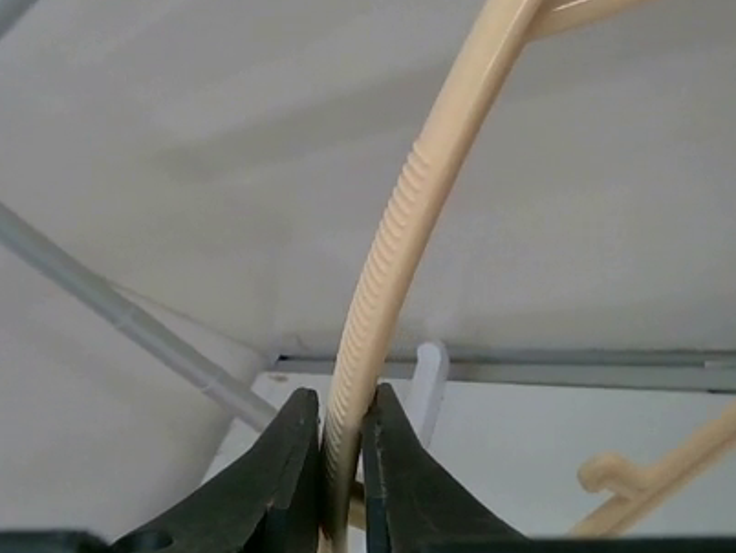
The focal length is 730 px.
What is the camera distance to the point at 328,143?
49.6 cm

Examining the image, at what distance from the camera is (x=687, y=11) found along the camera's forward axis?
31.4 cm

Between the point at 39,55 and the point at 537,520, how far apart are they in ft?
1.686

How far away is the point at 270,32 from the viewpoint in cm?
41.5

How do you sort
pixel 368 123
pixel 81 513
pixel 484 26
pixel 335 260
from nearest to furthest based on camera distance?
pixel 484 26 < pixel 368 123 < pixel 335 260 < pixel 81 513

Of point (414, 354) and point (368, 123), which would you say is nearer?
point (368, 123)

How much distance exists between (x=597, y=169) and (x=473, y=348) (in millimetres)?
341

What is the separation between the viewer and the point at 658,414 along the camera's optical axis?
0.575 m

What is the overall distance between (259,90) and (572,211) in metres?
0.216

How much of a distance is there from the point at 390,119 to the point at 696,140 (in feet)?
0.573

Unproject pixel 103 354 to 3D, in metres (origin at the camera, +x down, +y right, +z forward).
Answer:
(0.094, -0.317, 0.866)

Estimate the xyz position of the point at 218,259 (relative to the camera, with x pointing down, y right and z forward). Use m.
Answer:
(-0.017, -0.152, 0.740)

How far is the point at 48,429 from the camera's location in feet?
2.701

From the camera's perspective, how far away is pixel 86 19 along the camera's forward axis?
1.496 feet

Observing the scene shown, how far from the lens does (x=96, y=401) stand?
33.87 inches

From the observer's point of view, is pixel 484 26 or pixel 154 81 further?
pixel 154 81

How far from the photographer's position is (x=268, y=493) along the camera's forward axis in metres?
0.092

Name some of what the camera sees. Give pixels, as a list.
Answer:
- hanger (398, 229)
